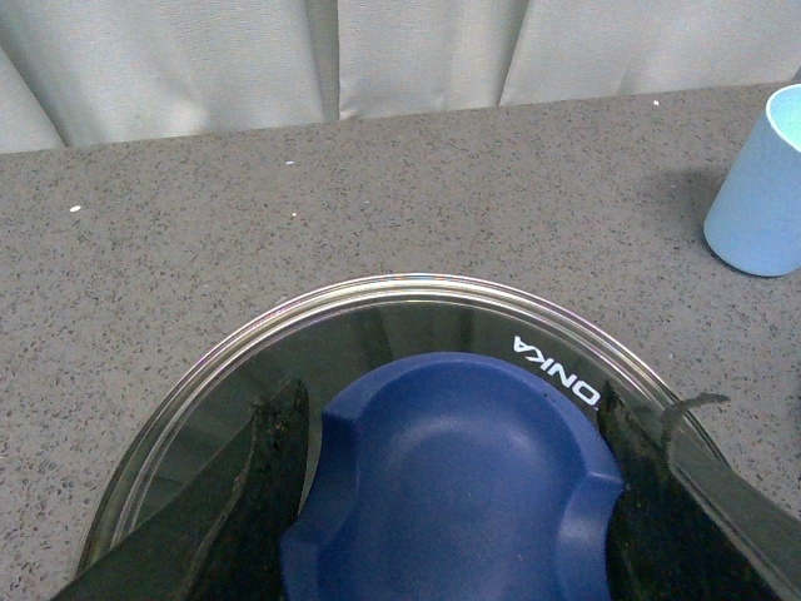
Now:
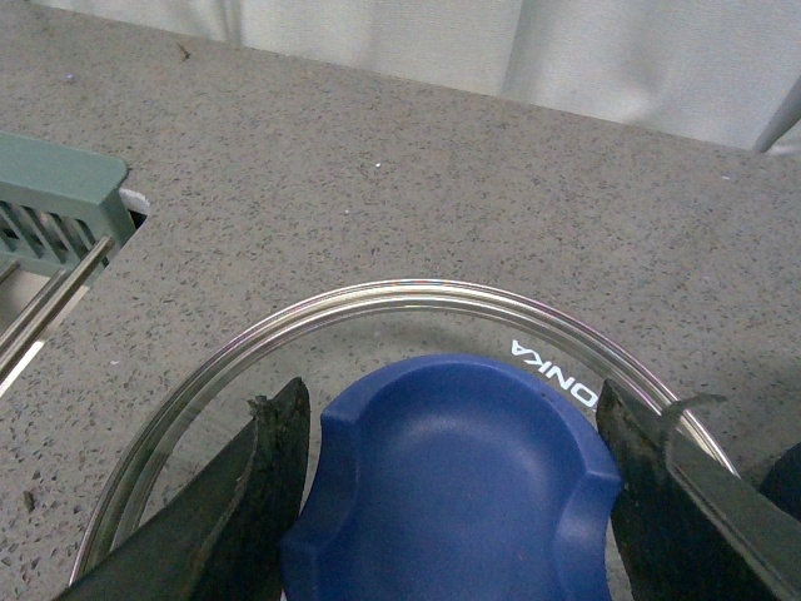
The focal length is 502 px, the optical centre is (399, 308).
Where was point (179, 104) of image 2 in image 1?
out of view
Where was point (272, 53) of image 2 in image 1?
out of view
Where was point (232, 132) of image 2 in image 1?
out of view
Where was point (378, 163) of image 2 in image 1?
out of view
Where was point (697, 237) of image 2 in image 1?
[241, 244]
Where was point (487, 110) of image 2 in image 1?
[37, 169]
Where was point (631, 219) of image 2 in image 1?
[174, 249]
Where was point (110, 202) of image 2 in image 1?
out of view
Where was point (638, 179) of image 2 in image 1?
[193, 198]
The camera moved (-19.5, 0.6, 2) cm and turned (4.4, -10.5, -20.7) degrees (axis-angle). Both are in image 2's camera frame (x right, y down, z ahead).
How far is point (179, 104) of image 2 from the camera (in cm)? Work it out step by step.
Match in image 1: out of view, so can't triangulate
Estimated depth ≈ 32.4 cm
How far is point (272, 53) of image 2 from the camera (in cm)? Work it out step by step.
Match in image 1: out of view, so can't triangulate
Estimated depth ≈ 37.7 cm
